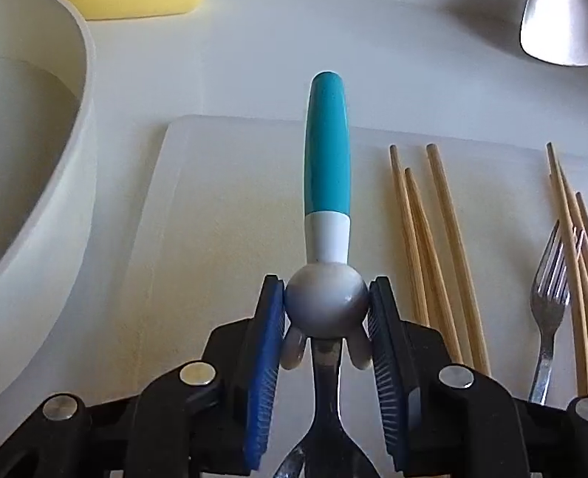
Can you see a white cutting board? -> yes
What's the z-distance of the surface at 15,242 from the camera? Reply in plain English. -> Measured from the camera, the surface at 15,242 is 4.9 inches away.
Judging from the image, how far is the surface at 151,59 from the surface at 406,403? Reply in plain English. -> The distance from the surface at 151,59 to the surface at 406,403 is 11.7 inches.
